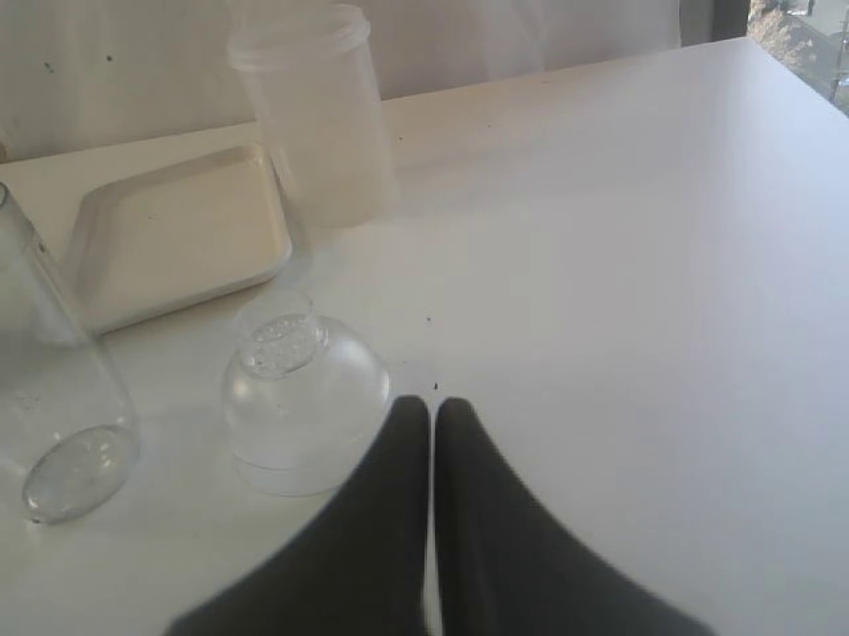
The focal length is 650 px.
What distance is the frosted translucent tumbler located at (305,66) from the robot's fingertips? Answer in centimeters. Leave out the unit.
36.9
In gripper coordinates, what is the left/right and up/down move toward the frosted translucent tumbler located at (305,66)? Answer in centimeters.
left: 7.5 / up: 6.0
